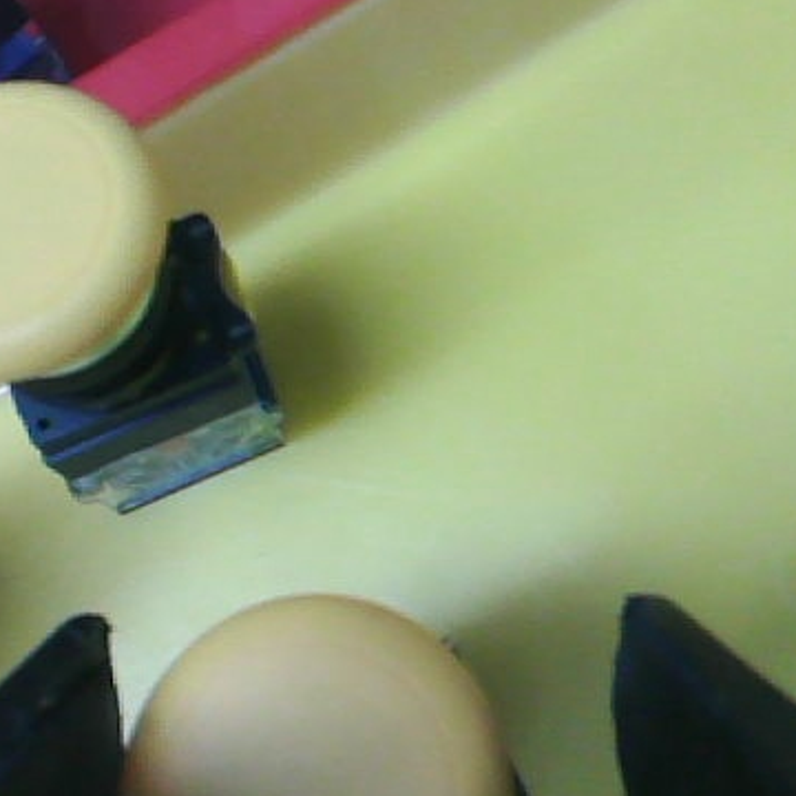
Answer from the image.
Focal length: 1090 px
alignment offset from the gripper axis to the yellow tray at <646, 228> = right 5.0 cm, up 2.8 cm
measured fingertip distance to the yellow button at <7, 224> = 6.9 cm
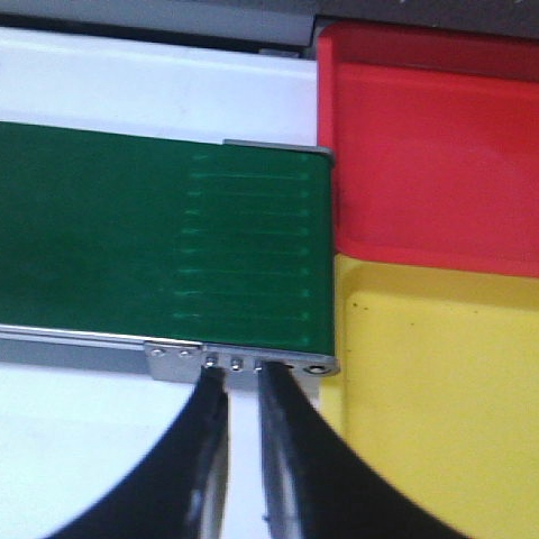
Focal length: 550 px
measured fingertip distance to the red tray at <464, 137> = 44.1 cm
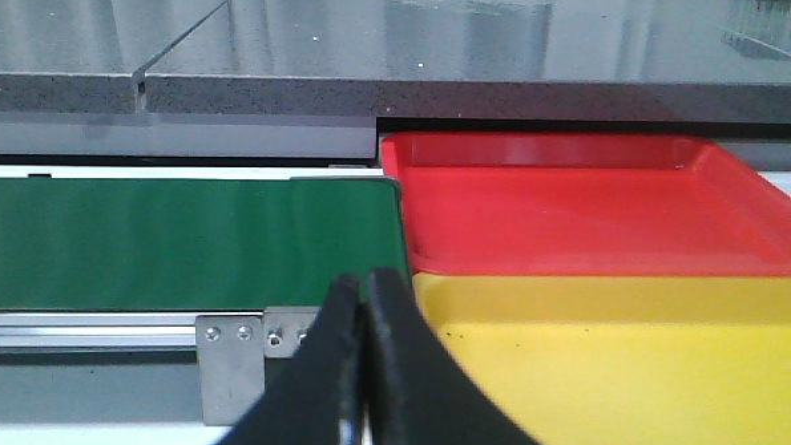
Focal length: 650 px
measured fingertip distance to the yellow tray at <656, 377> = 32.6 cm
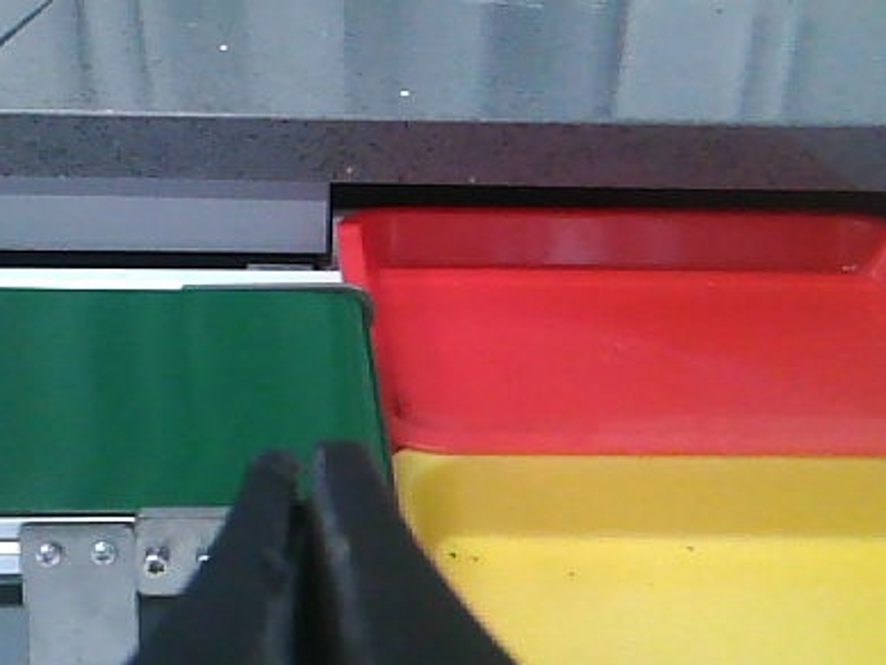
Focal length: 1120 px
measured fingertip distance to the yellow tray at <775, 629> = 32.1 cm
